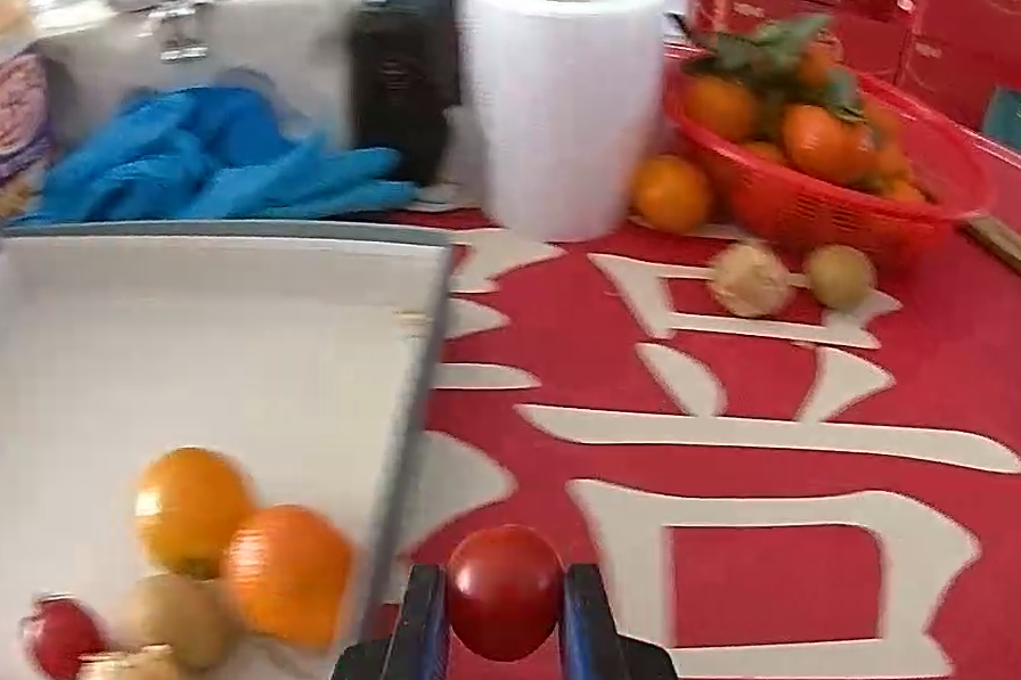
Prompt: Shifting my gaze from the tan fruit near (752, 279) to the paper roll in this shot, do my eyes move right or left?
A) left
B) right
Response: A)

Prompt: To grab the kiwi from the side while staying clear of the small red tomato near (504, 595), approach from its left or right side, camera's view?
A) left
B) right
Response: B)

Prompt: Measuring each object's horizontal distance from the right edge of the image, which is farther, the kiwi or the small red tomato near (504, 595)?
A) the kiwi
B) the small red tomato
Response: B)

Prompt: To shift a digital zoom from framing the tan fruit near (752, 279) to framing the paper roll, which horizontal direction must the view pan in the image, left or right?
A) right
B) left
Response: B)

Prompt: If the picture were flipped upside down, would the small red tomato near (504, 595) be below the kiwi?
A) yes
B) no
Response: B)

